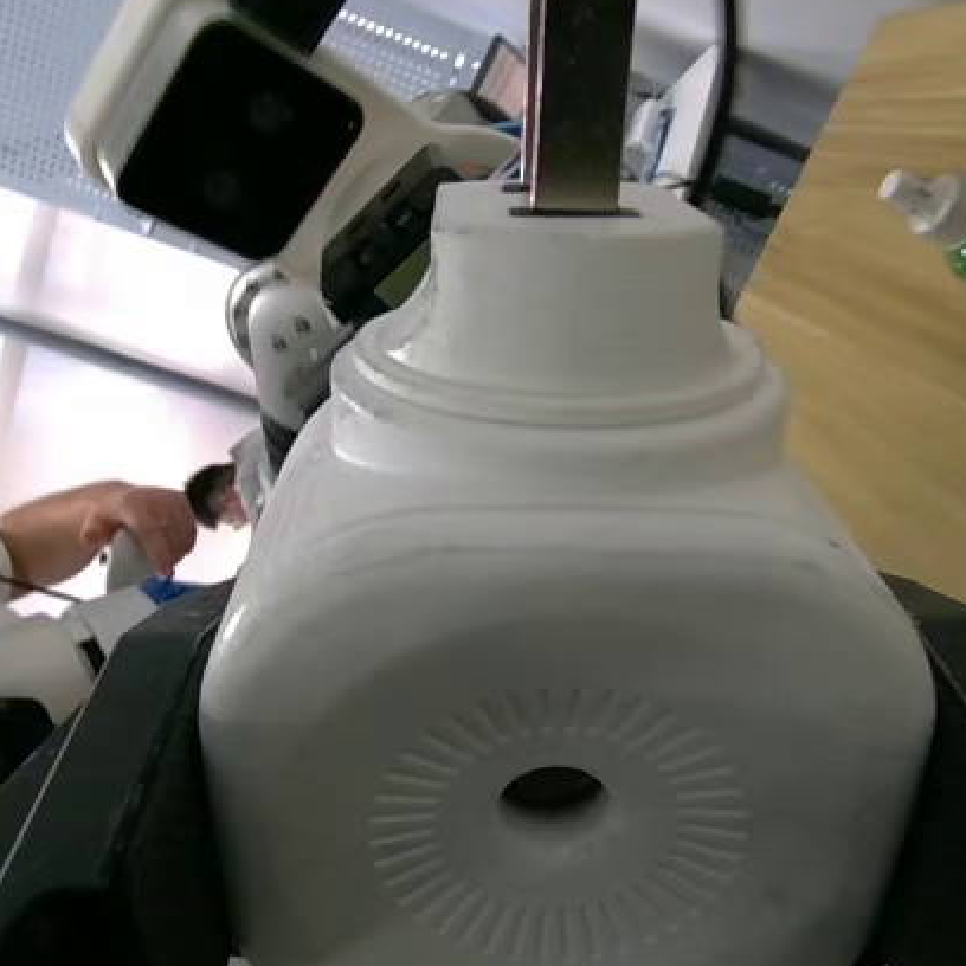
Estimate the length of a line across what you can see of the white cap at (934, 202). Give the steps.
Physical size ≈ 2.7 cm
Opposite edges: (923, 236), (943, 176)
Apparent size = √((943 - 923)² + (236 - 176)²) = 63 px
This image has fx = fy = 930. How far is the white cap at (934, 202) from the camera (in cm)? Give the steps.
Depth = focal length · physical size / apparent size = 930 · 2.7 / 63 = 39.9 cm
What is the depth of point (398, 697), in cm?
6.5
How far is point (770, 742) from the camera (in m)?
0.07
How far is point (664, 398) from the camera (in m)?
0.07
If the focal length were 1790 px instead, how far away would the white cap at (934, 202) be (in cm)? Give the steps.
Depth = focal length · physical size / apparent size = 1790 · 2.7 / 63 = 76.7 cm
